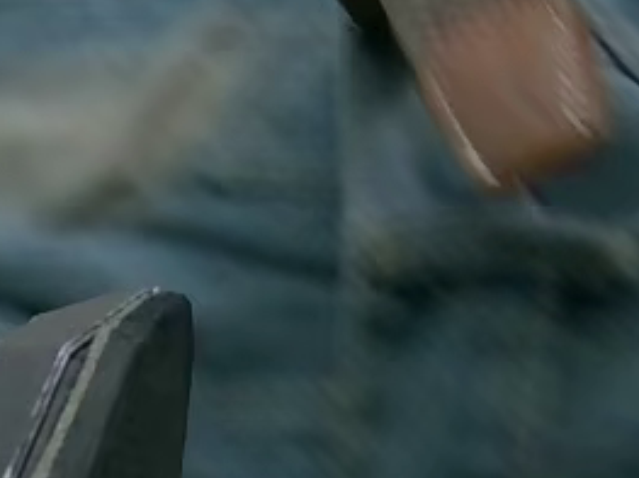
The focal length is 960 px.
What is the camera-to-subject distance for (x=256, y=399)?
0.744 ft

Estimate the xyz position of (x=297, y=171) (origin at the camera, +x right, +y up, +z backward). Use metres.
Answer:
(-0.006, 0.020, -0.291)

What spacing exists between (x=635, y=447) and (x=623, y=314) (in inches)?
1.35

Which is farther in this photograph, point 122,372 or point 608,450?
point 608,450

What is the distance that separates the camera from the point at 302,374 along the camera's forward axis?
0.228 meters

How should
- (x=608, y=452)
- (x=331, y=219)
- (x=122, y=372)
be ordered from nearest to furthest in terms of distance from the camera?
(x=122, y=372) → (x=608, y=452) → (x=331, y=219)

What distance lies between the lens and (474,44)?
22.6 centimetres

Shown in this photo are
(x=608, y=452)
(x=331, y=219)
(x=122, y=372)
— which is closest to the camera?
(x=122, y=372)

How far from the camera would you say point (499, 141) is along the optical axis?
218 millimetres

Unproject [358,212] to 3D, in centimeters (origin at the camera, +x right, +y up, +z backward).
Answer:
(1.1, 0.7, -26.2)

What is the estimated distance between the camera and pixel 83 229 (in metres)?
0.301

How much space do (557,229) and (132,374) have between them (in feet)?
0.565

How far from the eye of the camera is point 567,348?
20.9 centimetres

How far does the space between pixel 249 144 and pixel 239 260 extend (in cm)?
5.3

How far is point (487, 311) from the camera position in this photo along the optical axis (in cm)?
22.2

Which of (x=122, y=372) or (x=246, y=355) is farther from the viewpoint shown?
(x=246, y=355)

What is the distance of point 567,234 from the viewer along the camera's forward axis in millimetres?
226

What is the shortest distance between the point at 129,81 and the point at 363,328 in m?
0.170

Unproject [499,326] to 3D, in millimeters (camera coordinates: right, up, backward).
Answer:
(42, -20, -218)

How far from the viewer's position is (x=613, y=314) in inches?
8.31

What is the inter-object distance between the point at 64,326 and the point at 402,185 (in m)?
0.191

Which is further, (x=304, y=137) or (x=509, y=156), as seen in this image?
(x=304, y=137)

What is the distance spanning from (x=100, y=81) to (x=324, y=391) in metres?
0.190
